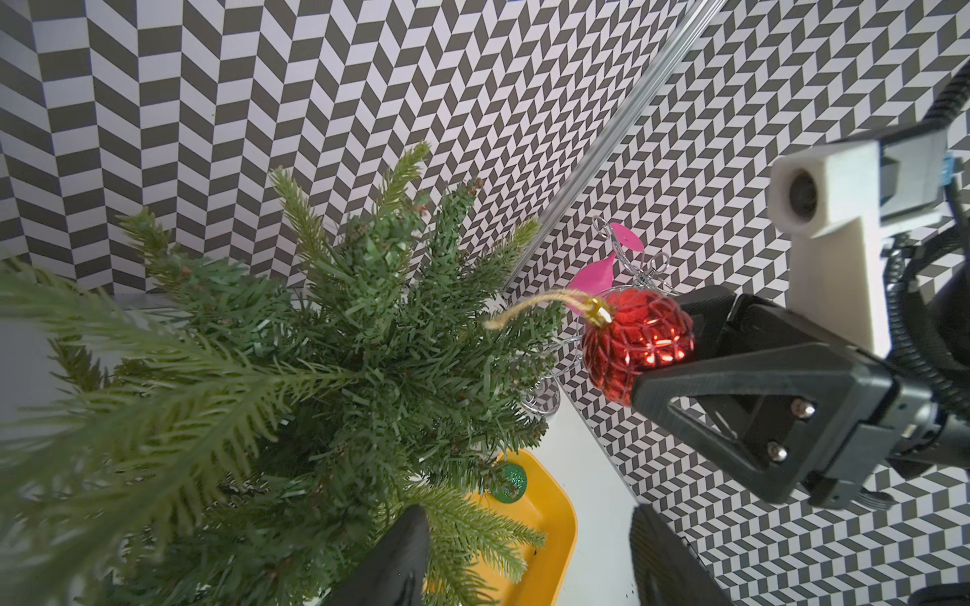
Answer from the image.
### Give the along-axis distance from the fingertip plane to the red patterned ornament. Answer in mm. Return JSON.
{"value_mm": 71}

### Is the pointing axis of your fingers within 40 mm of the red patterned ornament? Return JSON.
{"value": false}

